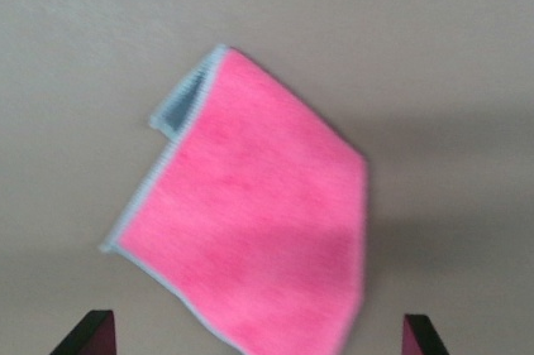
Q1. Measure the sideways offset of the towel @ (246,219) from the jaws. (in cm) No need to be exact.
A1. About 2 centimetres to the left, I think.

